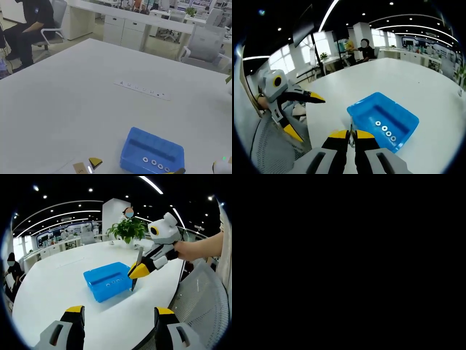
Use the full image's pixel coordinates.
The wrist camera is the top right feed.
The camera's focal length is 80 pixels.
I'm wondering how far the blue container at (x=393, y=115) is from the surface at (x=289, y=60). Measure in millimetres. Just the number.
4495

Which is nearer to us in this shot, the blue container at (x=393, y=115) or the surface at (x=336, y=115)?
blue container at (x=393, y=115)

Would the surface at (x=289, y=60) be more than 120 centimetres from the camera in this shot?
Yes

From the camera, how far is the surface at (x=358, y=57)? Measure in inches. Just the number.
164.5

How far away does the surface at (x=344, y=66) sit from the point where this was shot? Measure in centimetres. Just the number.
235.6

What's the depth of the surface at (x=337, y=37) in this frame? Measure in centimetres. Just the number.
144.1

